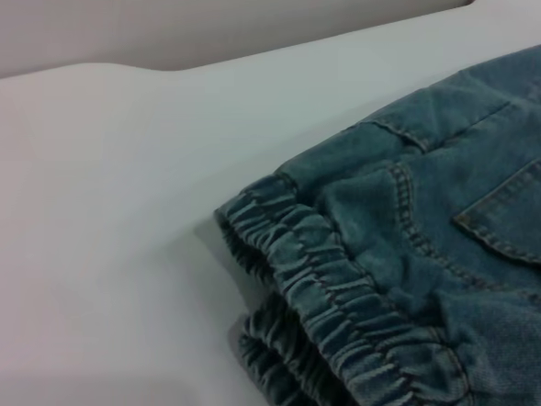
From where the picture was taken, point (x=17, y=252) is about 9.9 inches away.
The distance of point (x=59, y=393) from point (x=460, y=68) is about 14.2 inches.
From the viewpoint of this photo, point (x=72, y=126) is 12.1 inches away.
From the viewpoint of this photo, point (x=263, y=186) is 10.3 inches away.
